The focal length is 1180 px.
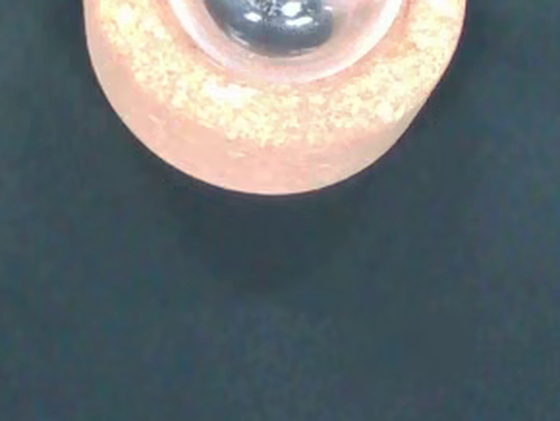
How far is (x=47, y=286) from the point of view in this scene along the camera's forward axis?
9.74 inches

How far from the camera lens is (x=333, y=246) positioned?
0.848 ft

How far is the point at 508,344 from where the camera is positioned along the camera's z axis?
0.845 ft

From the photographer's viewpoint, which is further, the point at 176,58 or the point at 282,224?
the point at 282,224

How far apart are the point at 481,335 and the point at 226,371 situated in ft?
0.19

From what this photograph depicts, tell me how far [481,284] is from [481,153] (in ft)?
0.10

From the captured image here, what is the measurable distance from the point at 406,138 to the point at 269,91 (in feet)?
0.15

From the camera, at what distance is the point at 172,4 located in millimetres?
235

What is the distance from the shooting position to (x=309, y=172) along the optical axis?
24.9cm

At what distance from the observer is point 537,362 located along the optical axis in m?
0.26

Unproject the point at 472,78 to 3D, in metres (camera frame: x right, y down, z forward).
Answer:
(0.045, -0.031, 0.275)

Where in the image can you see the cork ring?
[273, 89]

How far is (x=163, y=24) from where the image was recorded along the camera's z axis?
23.4cm

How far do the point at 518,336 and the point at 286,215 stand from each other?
0.191 ft

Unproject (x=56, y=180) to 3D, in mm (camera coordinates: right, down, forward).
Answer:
(-47, -6, 254)

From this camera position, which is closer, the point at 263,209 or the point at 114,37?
the point at 114,37

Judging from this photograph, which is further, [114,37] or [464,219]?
[464,219]

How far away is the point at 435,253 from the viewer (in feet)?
0.86
